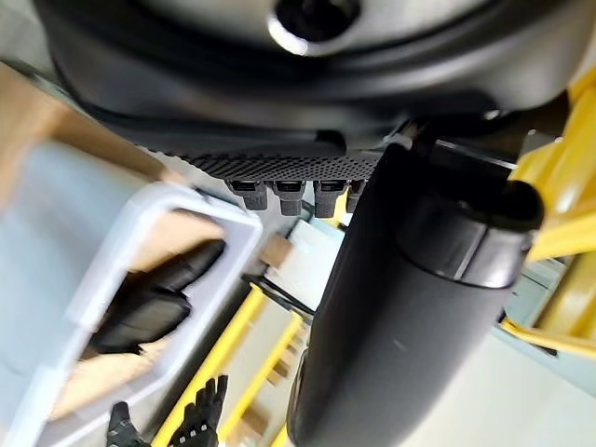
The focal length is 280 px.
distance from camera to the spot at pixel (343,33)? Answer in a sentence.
It's roughly 4.1 cm from the lens.
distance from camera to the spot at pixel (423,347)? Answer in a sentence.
It's roughly 6.7 cm from the lens.
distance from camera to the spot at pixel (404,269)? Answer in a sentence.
It's roughly 6.0 cm from the lens.
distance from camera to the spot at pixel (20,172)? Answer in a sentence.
It's roughly 44.3 cm from the lens.
